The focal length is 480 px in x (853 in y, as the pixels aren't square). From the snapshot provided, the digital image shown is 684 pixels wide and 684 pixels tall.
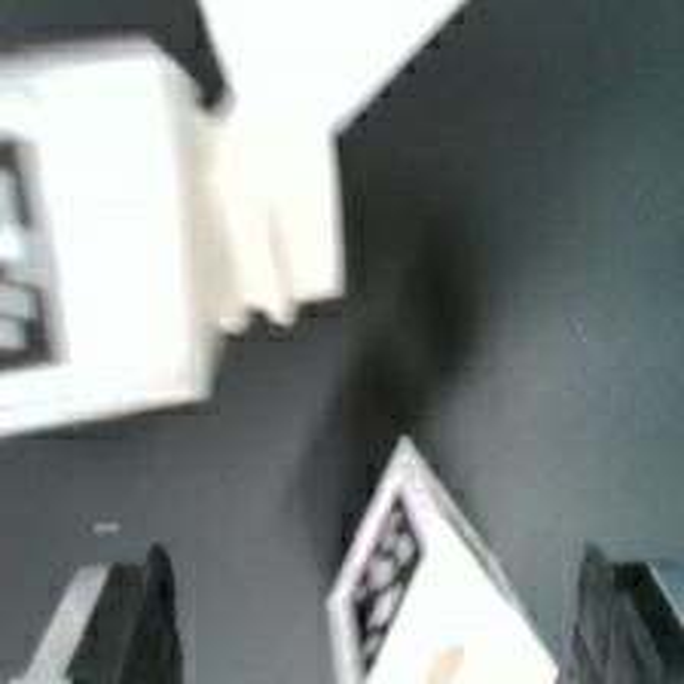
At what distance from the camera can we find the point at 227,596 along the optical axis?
119 millimetres

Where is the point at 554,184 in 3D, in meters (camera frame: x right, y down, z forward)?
(0.051, -0.021, 0.118)

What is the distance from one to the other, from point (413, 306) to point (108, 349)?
67 millimetres

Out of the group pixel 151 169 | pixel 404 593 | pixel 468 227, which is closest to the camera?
pixel 151 169

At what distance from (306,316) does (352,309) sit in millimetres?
11

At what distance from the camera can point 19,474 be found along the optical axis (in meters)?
0.109

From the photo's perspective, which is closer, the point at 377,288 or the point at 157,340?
the point at 157,340

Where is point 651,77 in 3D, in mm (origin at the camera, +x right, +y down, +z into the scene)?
(75, -36, 119)

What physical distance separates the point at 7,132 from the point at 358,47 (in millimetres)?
67

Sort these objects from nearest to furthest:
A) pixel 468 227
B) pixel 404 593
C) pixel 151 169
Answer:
pixel 151 169, pixel 404 593, pixel 468 227

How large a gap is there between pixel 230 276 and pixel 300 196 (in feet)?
0.049

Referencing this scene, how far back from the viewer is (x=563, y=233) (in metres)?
0.120

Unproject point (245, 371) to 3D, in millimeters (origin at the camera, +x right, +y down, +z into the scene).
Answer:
(-24, 5, 113)

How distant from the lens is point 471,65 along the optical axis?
0.112 m

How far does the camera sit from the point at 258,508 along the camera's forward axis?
4.63 inches

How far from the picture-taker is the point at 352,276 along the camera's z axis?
11.4 centimetres

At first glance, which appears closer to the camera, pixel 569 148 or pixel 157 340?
pixel 157 340

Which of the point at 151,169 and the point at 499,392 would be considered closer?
the point at 151,169

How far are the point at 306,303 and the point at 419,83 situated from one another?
3.9 cm

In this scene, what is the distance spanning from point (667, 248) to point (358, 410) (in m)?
0.083

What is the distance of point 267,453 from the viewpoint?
0.116 meters

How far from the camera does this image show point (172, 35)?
102 millimetres

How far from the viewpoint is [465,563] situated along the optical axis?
0.094 metres
